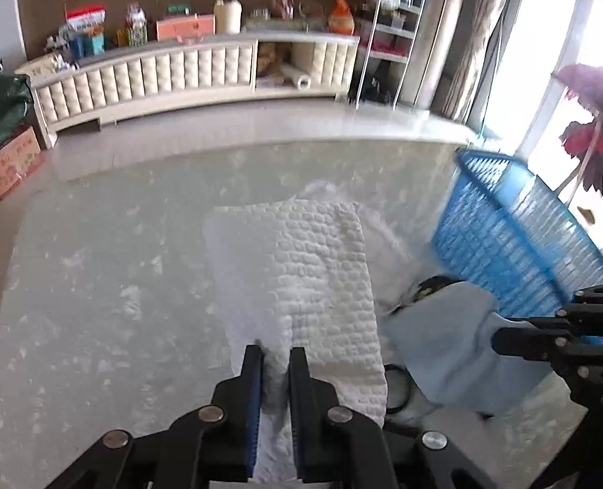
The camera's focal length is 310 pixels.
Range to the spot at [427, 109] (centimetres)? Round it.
Approx. 183 cm

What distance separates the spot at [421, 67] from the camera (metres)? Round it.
Approx. 1.58 m

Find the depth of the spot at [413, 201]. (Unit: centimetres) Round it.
Approx. 43 cm

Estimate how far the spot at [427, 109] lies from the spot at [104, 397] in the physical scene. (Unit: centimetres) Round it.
Approx. 219 cm

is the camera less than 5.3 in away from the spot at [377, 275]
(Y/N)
N

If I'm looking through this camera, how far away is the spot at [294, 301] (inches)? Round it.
Approx. 5 in

